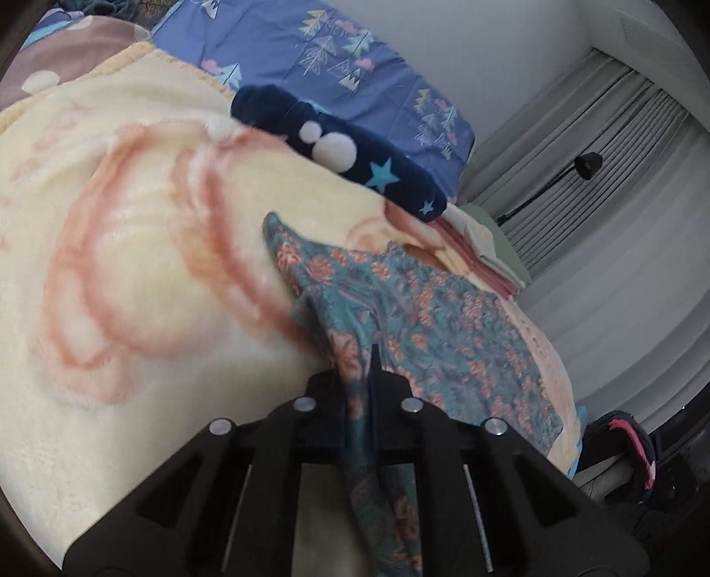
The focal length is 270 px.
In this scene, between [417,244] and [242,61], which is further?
[242,61]

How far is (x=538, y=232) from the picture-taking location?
118.7cm

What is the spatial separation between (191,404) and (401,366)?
126 millimetres

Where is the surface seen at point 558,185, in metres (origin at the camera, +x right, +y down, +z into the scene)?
(1.100, -0.525, 1.104)

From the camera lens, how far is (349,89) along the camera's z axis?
812 millimetres

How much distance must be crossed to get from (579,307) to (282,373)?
4.639ft

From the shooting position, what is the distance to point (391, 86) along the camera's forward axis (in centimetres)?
88.2

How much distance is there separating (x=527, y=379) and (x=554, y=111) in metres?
1.741

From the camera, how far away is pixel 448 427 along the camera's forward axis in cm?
6.8

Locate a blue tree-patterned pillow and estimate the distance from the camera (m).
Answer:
[333, 58], 0.717 m

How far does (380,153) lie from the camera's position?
359mm

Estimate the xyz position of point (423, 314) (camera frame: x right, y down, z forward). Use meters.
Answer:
(0.062, 0.029, 0.244)

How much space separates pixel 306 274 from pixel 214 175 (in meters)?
0.103

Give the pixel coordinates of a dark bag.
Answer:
(630,444)

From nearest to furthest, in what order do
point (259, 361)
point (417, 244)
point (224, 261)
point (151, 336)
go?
point (151, 336) < point (259, 361) < point (224, 261) < point (417, 244)

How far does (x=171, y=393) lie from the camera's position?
79 mm

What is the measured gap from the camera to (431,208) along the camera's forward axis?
42.4cm

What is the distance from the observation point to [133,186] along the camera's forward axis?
0.372 ft

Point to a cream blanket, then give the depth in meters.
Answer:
(155,222), 0.116 meters

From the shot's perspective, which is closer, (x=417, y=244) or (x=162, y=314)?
(x=162, y=314)
